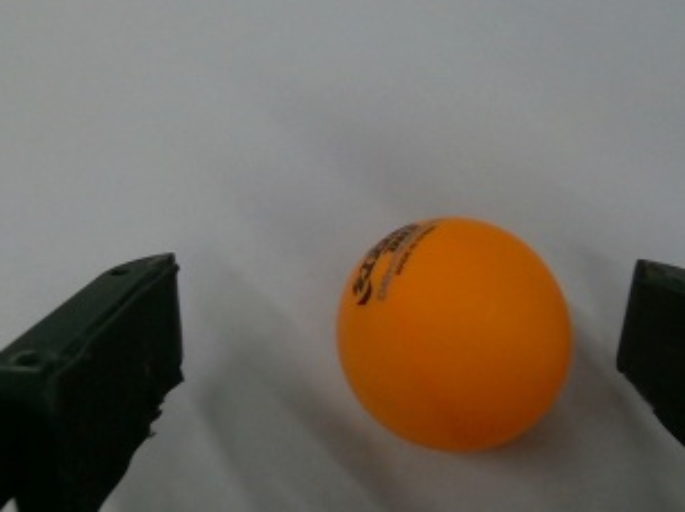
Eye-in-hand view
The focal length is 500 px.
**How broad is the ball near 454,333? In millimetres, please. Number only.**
38

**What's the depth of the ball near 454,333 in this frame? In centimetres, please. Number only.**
7.3

